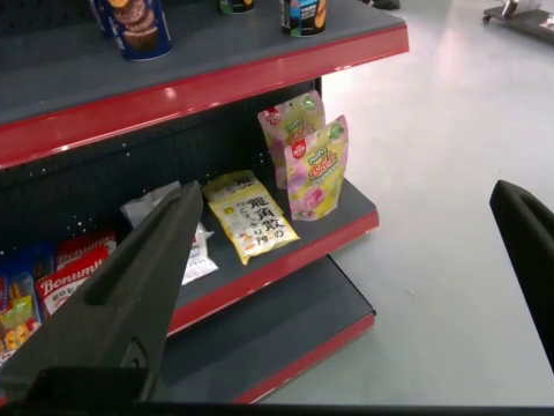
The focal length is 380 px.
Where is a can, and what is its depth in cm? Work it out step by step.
Pixel: (148, 38)
Edges: (113, 33), (164, 20)
Size in the image = √((164 − 113)² + (33 − 20)²) = 53 px
True size ≈ 6.1 cm
Distance from the camera = focal length × true size ÷ size in the image = 380 × 6.1 ÷ 53 = 43.7 cm
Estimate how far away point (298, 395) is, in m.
1.073
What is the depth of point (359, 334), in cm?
119.6
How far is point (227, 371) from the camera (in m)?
1.038
